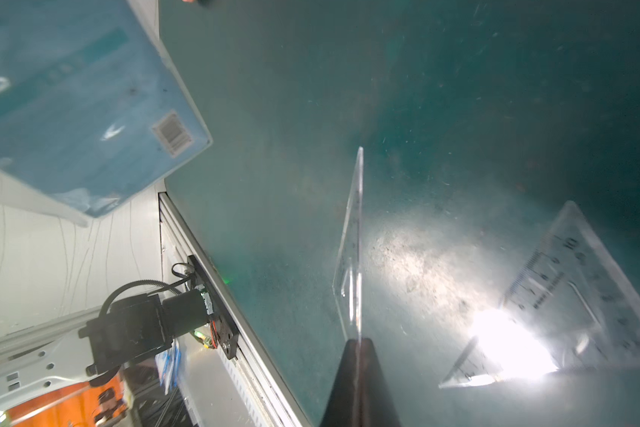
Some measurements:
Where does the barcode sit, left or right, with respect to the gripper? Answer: left
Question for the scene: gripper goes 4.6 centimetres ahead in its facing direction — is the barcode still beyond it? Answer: Yes.
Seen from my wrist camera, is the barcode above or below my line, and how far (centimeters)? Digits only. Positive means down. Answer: -6.1
